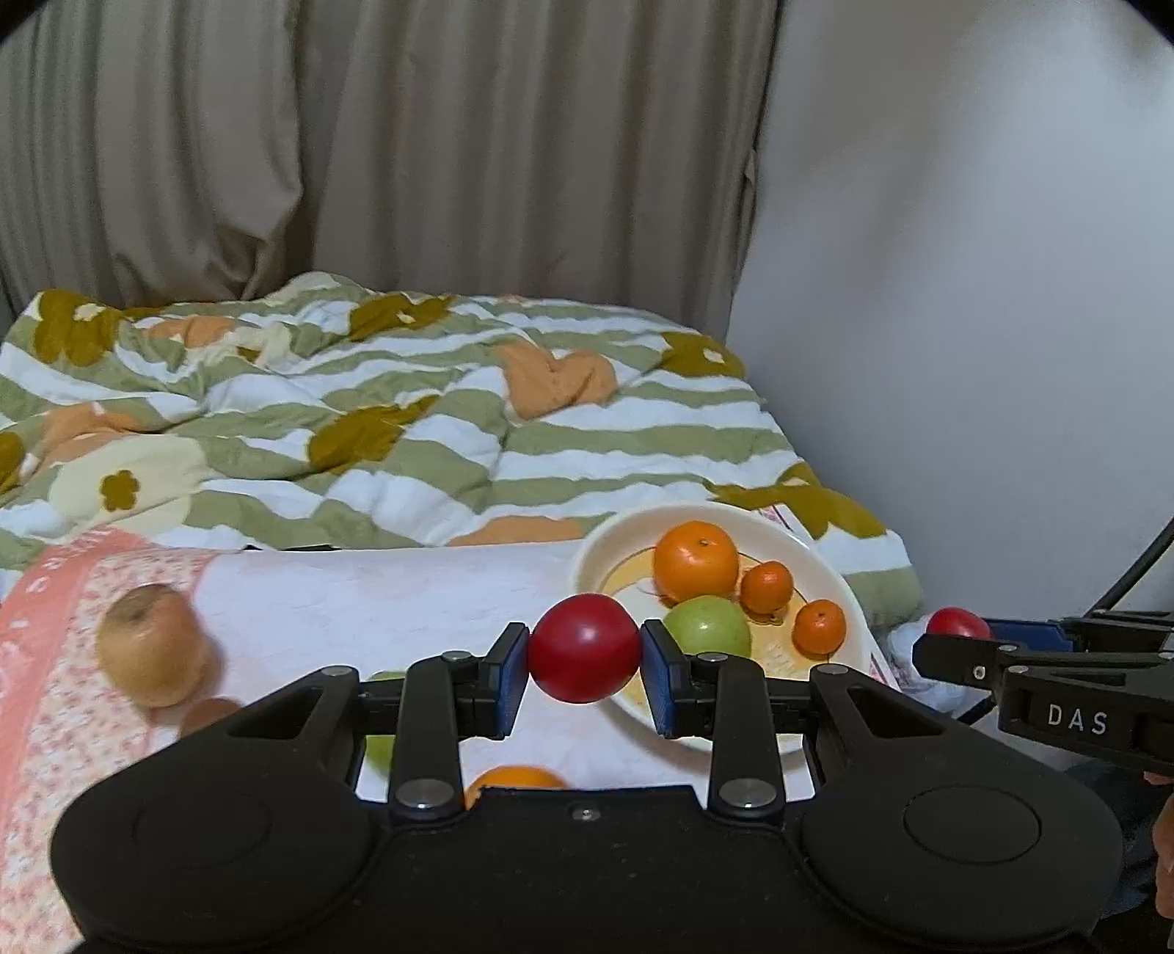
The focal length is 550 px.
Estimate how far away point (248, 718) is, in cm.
7.7
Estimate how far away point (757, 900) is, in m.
0.043
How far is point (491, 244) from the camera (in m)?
1.270
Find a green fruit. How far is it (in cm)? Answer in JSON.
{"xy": [703, 624], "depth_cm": 29.0}
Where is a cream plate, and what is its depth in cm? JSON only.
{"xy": [613, 561], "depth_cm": 37.3}
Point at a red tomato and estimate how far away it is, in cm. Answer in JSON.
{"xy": [585, 647], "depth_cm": 13.9}
